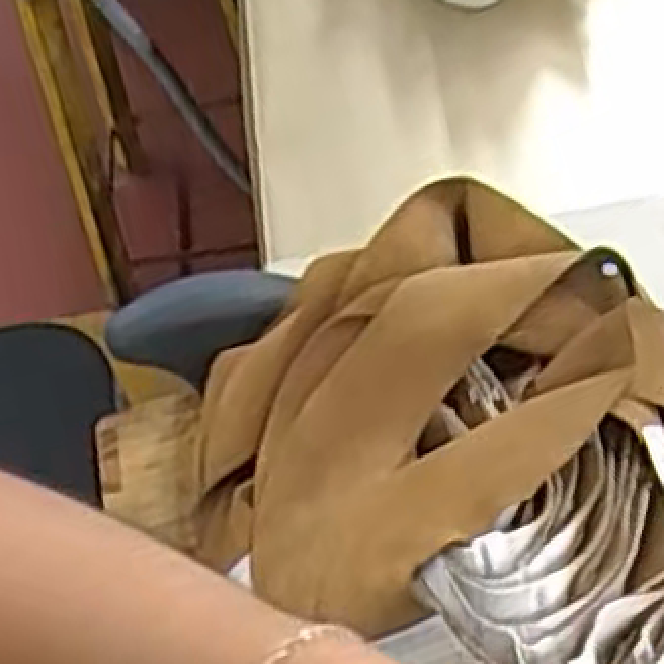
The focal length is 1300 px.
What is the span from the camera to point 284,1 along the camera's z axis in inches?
39.85

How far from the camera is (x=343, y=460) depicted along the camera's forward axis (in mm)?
649

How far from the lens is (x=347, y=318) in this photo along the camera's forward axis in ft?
2.175

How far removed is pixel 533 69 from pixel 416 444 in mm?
368

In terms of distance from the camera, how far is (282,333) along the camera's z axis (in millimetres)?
726

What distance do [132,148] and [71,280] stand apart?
197mm

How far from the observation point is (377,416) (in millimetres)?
653

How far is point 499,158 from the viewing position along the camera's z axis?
90.2cm

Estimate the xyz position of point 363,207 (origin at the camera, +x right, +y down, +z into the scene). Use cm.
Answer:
(2.2, -8.6, 88.9)

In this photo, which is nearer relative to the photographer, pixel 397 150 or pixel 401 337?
pixel 401 337

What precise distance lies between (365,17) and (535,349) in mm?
384

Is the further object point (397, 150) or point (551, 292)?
point (397, 150)

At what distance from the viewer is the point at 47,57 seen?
4.583ft

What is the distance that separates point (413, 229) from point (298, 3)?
1.187 feet

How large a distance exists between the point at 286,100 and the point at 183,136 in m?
0.858

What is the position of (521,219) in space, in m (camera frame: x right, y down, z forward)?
(0.105, -0.062, 0.713)

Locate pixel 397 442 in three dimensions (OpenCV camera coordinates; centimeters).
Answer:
(3.3, 5.4, 65.0)

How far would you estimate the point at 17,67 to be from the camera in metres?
1.732

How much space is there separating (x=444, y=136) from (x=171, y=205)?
1.002m

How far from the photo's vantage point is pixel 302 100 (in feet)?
3.060
